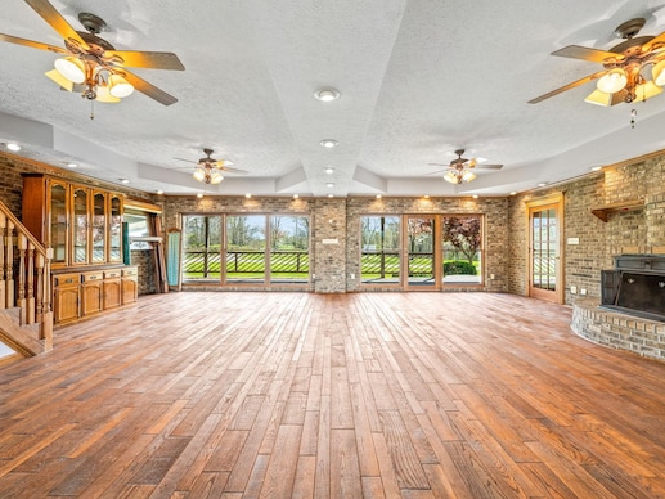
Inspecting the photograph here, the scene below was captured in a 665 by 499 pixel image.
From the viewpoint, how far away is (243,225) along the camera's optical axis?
29.5ft

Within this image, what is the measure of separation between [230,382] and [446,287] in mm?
7162

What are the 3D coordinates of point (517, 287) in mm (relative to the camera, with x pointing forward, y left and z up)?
(8322, -4763, -978)

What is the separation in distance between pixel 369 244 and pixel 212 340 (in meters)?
5.72

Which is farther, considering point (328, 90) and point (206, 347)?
point (206, 347)

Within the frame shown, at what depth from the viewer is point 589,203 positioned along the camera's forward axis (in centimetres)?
624

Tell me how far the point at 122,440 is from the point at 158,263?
23.5 feet

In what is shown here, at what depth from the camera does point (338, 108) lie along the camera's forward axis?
305 cm

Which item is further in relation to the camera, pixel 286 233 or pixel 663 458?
pixel 286 233

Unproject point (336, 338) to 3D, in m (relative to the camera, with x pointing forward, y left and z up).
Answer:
(4.22, -0.05, -1.17)

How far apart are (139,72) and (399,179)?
241 inches

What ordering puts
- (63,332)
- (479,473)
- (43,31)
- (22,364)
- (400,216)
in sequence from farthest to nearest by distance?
1. (400,216)
2. (63,332)
3. (22,364)
4. (43,31)
5. (479,473)

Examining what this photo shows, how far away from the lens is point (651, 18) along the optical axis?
2.29m

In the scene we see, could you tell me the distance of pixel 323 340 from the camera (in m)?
4.16

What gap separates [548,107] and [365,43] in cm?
290

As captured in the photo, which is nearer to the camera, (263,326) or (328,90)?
(328,90)

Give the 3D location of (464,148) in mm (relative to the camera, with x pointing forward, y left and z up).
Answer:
(5294, -2163, 1650)

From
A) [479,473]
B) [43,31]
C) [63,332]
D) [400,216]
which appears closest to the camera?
[479,473]

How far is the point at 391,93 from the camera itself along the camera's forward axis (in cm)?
336

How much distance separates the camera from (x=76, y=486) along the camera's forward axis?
161cm

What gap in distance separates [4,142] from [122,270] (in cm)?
285

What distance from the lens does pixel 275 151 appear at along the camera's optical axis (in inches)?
217

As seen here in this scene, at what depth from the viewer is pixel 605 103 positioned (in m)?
2.88
